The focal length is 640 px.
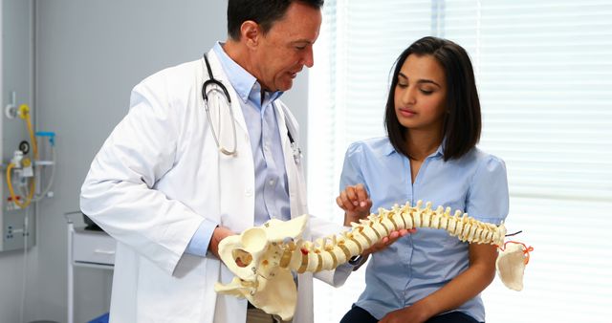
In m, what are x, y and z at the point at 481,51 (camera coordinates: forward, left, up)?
(2.79, -0.76, 0.48)

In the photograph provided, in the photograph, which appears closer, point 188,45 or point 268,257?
point 268,257

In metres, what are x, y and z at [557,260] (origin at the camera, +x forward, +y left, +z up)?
(2.71, -1.05, -0.42)

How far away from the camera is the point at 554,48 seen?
269 centimetres

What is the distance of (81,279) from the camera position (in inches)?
138

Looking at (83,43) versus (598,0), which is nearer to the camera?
(598,0)

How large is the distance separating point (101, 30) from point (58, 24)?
28 cm

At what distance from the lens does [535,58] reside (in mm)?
2715

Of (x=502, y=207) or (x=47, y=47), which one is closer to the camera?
(x=502, y=207)

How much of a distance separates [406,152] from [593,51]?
131 centimetres

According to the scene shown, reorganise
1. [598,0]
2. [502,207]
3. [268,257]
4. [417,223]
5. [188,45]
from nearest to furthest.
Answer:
[268,257] < [417,223] < [502,207] < [598,0] < [188,45]

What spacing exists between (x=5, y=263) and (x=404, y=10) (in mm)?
2417

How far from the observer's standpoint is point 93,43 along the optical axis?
3383mm

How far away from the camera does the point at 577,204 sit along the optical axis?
2.69 m

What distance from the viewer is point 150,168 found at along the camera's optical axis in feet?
4.69

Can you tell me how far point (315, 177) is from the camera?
10.0ft

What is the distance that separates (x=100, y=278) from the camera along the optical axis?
3465 mm

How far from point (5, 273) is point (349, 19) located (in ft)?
7.32

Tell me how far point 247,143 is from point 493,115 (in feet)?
5.12

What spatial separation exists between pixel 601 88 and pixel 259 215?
176 centimetres

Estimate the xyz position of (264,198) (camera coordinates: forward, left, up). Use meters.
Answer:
(1.60, 0.10, -0.09)

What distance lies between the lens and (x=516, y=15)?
107 inches

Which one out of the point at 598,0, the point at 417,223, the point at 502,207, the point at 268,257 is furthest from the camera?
the point at 598,0
